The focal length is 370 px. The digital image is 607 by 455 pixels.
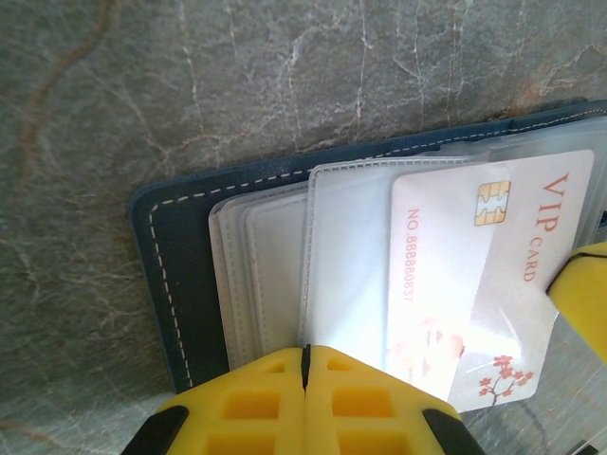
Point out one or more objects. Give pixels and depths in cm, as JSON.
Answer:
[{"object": "pale pink VIP card", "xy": [455, 284], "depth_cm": 10.2}]

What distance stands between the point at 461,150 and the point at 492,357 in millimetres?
70

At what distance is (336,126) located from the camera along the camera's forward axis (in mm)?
82

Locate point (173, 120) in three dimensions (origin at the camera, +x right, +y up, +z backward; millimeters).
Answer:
(-22, 19, -64)

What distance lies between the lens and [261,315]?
83mm

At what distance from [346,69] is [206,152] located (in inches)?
1.34

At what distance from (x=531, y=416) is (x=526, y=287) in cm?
22.3

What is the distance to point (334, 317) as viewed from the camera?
0.303 ft

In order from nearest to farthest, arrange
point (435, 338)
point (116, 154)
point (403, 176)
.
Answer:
point (116, 154) < point (403, 176) < point (435, 338)

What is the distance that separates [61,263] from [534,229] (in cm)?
10.9

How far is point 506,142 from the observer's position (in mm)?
100

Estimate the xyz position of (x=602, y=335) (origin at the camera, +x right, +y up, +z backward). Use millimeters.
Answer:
(80, -28, -97)

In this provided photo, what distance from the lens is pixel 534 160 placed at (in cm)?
9.0

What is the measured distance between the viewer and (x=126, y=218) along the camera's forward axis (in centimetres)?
6.7

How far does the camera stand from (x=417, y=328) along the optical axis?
105 mm

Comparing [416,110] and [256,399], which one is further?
[416,110]

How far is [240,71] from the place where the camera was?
0.067m
